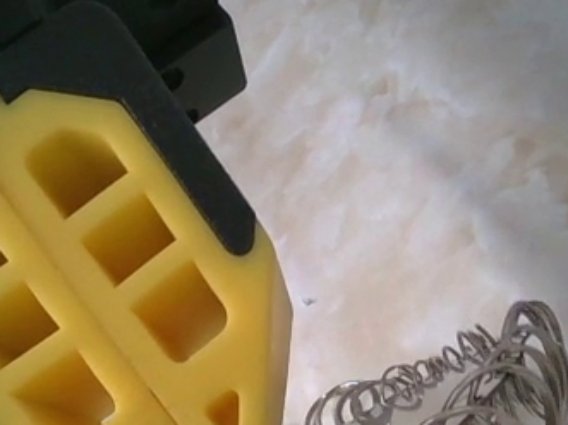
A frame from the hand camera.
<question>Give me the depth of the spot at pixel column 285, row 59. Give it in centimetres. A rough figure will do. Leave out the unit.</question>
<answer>41</answer>
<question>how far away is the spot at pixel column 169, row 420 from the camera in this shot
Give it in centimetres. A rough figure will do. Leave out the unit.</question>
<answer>9</answer>
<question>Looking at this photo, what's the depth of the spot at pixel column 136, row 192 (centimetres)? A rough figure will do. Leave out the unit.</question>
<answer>9</answer>
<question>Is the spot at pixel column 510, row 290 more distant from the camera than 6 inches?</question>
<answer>Yes.</answer>
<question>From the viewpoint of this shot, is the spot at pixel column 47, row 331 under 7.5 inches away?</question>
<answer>Yes.</answer>
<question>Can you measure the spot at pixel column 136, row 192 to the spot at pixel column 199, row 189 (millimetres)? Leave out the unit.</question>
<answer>8</answer>
